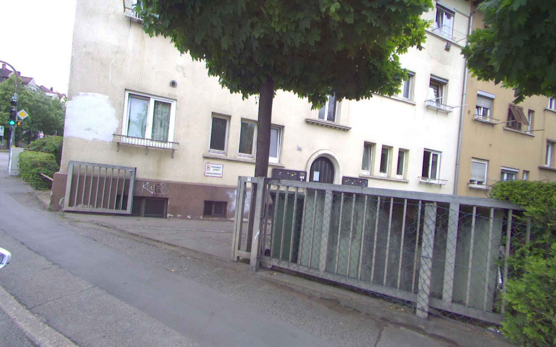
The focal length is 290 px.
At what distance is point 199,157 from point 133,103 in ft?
6.85

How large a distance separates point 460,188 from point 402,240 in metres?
11.5

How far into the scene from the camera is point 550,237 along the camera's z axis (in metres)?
2.41

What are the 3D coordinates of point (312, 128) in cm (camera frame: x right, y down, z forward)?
(109, -164, 929)

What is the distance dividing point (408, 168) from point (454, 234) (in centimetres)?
912

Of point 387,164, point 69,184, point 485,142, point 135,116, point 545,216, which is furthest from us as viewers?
point 485,142

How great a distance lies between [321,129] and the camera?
31.1ft

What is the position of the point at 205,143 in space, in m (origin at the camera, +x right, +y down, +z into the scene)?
(-2.05, -1.00, 7.89)

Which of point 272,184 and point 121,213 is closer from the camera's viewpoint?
point 272,184

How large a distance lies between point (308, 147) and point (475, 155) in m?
8.67

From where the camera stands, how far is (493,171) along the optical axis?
13304mm

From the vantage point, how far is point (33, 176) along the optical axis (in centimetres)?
828

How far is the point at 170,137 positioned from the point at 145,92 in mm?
1202

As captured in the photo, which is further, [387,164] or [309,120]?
[387,164]

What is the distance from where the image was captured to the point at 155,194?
287 inches

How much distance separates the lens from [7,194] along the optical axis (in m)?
7.48

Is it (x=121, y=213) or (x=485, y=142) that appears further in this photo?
(x=485, y=142)

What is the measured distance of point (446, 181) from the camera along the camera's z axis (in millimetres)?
11984

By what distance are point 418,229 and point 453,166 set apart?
36.7 feet

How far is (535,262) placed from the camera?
7.95 feet

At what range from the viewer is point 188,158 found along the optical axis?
7690mm

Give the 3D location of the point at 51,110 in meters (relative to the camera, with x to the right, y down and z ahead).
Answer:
(-46.86, -14.07, 58.72)

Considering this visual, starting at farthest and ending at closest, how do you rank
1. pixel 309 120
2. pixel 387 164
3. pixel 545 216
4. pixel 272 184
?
pixel 387 164
pixel 309 120
pixel 272 184
pixel 545 216
